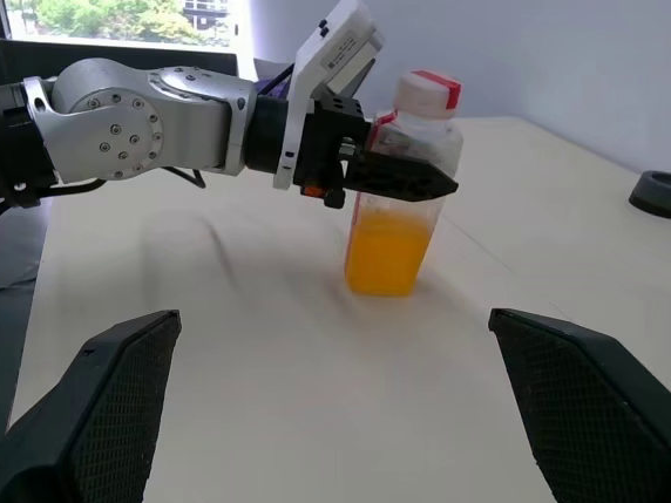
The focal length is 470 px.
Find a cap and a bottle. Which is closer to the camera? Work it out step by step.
Cap: pixel (427, 94), depth ≈ 27.2 cm
Bottle: pixel (391, 231), depth ≈ 32.3 cm
Comparison: 27.2 < 32.3
Answer: cap
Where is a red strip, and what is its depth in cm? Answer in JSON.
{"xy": [448, 82], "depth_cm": 27.8}
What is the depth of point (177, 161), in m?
0.29
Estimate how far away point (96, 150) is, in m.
0.26
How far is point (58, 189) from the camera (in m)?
0.29
